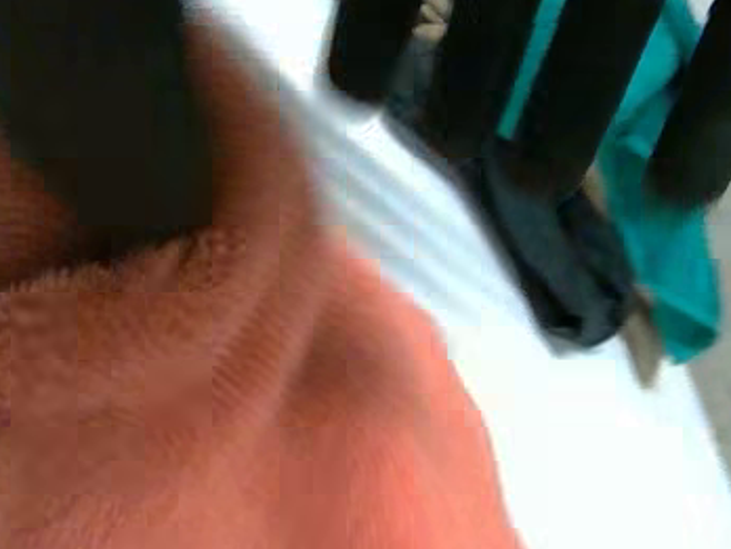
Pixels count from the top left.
What's the additional depth of the spot at pixel <521, 287> compared with the spot at pixel <366, 135>? Measure in m.
Approx. 0.062 m
What's the additional depth of the spot at pixel <540, 348> compared with the spot at pixel <555, 507>? Measure in m.
Approx. 0.083 m
What's the additional depth of the spot at pixel <477, 217> compared with the spot at pixel <570, 123>? Measure in m.
Approx. 0.336 m
distance camera the spot at pixel <431, 253>
Measure in m.
Approx. 0.396 m
Q: distance between the spot at pixel <366, 135> and the spot at pixel <521, 287>? Measure in m.
Approx. 0.131 m
Next, the distance between the spot at pixel <477, 217> and the spot at pixel <570, 123>. Measure in m.
Approx. 0.338 m
